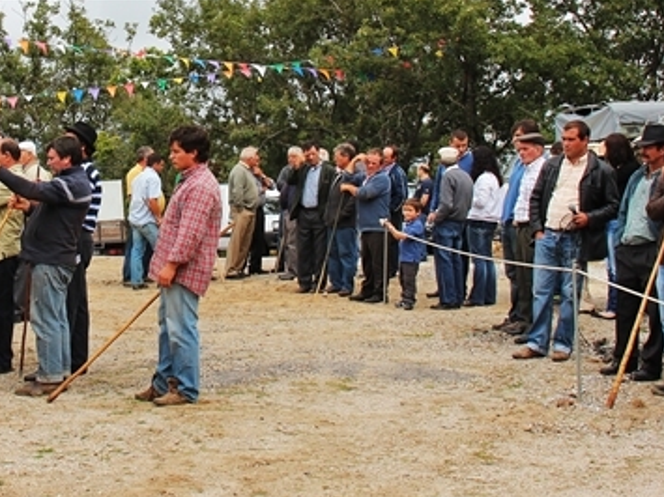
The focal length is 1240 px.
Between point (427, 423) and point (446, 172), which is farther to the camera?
point (446, 172)

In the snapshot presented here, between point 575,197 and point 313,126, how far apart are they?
2234 cm

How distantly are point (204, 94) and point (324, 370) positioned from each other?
26.3m

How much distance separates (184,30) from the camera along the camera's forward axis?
3578 cm

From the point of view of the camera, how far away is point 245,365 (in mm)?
9582

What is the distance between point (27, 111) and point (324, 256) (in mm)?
21852

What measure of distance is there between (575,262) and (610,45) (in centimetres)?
2143

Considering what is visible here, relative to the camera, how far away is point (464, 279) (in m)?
14.0

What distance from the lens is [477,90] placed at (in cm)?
3080

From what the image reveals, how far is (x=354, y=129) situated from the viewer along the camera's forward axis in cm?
3178

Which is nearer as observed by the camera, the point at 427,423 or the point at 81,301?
the point at 427,423

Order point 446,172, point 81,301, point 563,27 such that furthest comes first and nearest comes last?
point 563,27, point 446,172, point 81,301

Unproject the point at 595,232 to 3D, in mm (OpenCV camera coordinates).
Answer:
(2002, -122, 9802)

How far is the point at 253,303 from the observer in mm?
14173

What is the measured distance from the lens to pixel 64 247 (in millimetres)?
8020

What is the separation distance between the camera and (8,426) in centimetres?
710

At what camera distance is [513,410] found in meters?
7.88

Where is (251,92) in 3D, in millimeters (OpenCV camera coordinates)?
(-2194, -4263, 33796)

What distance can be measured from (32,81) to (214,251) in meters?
29.0

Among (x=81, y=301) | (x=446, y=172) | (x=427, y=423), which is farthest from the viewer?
(x=446, y=172)

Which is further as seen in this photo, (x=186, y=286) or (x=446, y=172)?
(x=446, y=172)

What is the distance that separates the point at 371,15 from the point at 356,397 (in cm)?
2346

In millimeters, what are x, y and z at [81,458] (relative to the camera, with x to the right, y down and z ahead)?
(-1300, 1097, 6346)
